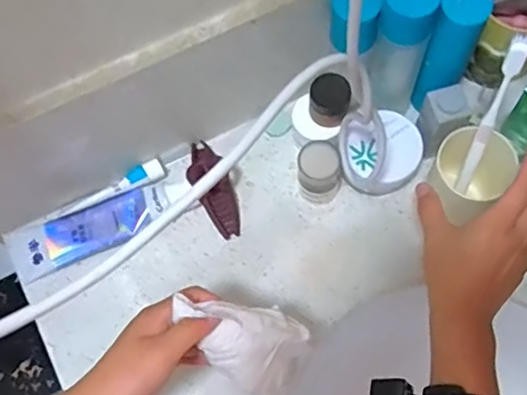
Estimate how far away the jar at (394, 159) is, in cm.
54.6
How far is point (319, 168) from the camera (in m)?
0.516
